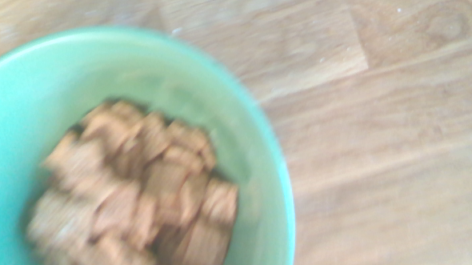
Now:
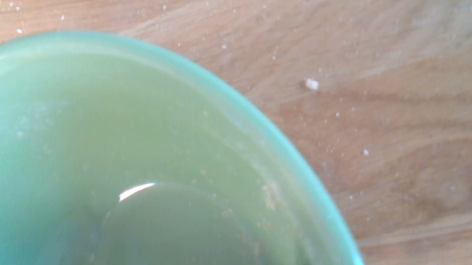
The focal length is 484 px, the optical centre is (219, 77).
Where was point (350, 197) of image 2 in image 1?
[389, 38]
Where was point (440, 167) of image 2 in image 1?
[443, 16]
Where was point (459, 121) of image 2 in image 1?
out of view
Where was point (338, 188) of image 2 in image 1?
[382, 33]
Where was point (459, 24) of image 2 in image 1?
out of view
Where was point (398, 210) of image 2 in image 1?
[419, 44]
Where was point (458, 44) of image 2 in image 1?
out of view
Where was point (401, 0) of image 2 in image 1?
out of view
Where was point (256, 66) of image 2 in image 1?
out of view
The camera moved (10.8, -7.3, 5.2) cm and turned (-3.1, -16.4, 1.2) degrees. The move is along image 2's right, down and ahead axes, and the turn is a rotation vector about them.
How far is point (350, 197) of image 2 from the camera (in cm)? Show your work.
In image 1: (389, 38)
Lens distortion: small
Corrected for the turn = (389, 38) rotated by (3.1, 16.4, -1.2) degrees = (568, -3)
Disparity in x = 568 - 350 = 218 px
Pixels from centre = 568 - 219 = 349 px
Depth = (focal length * move right - pixels from centre * move ahead) / disparity = (484 * 10.8 - 349 * 5.2) / 218 = (5227.2 - 1814.8) / 218 = 3412.4 / 218 = 15.7 cm
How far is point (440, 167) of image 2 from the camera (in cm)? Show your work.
In image 1: (443, 16)
Lens distortion: small
Corrected for the turn = (443, 16) rotated by (3.1, 16.4, -1.2) degrees = (645, -34)
Disparity in x = 645 - 440 = 205 px
Pixels from centre = 645 - 219 = 426 px
Depth = (focal length * move right - pixels from centre * move ahead) / disparity = (484 * 10.8 - 426 * 5.2) / 205 = (5227.2 - 2215.2) / 205 = 3012 / 205 = 14.7 cm
